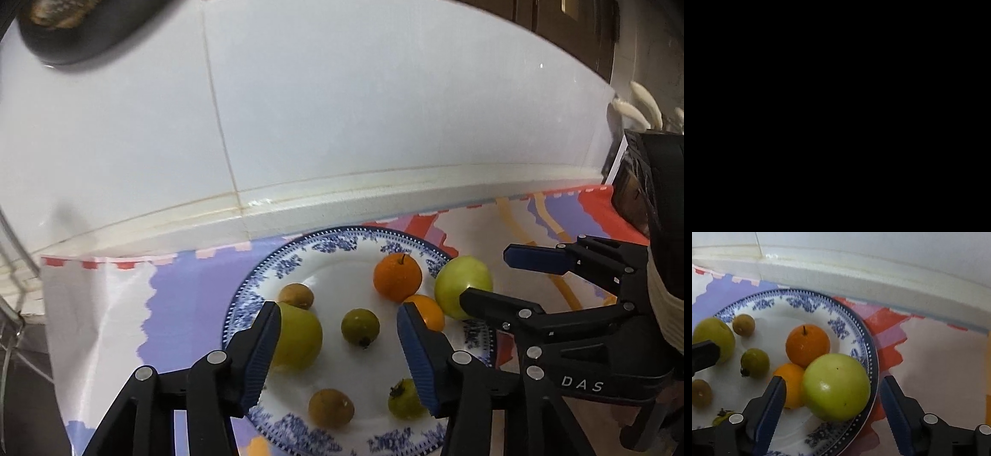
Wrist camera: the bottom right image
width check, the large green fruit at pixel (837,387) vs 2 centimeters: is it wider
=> yes
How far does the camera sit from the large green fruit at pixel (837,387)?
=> 12.0 centimeters
